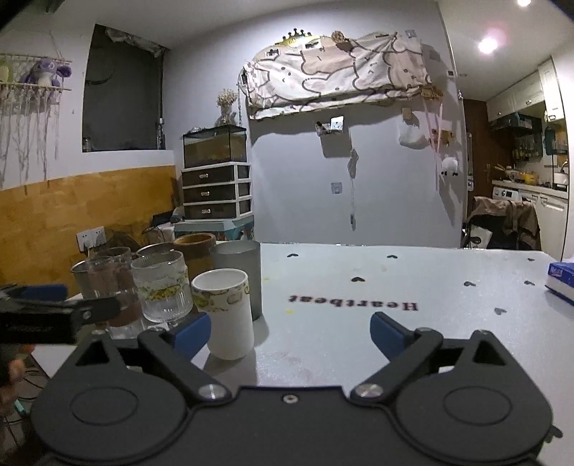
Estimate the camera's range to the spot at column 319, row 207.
About 1.36 m
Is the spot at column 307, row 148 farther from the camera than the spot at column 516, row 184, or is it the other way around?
The spot at column 516, row 184
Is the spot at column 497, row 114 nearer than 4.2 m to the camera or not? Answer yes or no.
Yes
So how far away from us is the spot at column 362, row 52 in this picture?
About 1.03 m
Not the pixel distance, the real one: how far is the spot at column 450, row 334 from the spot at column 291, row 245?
About 0.53 m
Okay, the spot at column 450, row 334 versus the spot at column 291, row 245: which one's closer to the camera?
The spot at column 450, row 334
